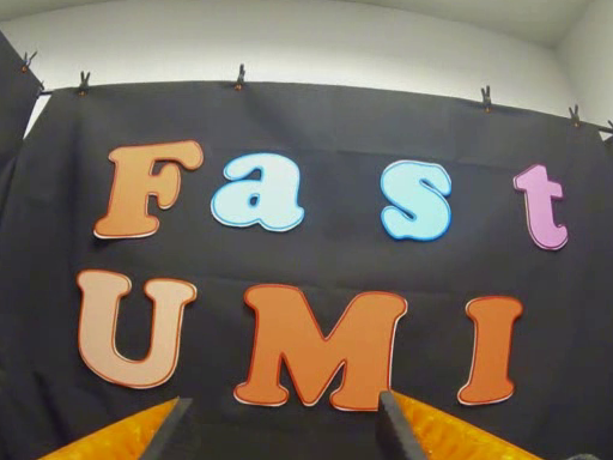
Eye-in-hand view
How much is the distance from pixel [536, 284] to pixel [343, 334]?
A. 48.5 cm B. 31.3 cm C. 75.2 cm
A
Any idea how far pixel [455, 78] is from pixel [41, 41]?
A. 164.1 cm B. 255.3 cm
B
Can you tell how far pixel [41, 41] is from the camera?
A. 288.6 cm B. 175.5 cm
B
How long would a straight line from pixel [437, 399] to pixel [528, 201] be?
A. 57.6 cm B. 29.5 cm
A
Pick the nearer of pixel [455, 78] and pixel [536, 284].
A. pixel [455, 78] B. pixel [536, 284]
B
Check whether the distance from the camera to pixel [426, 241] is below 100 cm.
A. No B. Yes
B
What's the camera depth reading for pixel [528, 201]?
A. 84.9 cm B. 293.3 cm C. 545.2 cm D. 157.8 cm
A
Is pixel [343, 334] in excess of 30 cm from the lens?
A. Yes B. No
A
